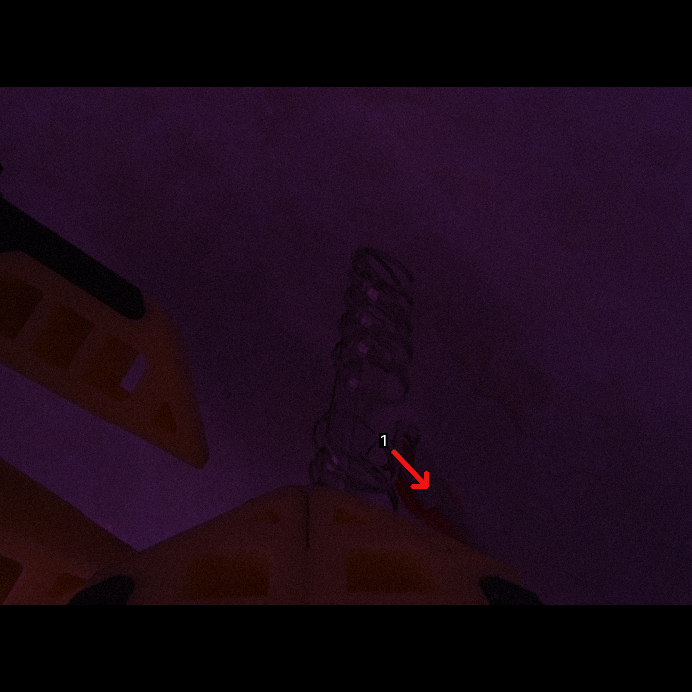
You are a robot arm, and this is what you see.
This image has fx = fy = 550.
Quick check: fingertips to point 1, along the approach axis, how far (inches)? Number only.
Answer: 4.1
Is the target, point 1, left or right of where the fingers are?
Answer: right
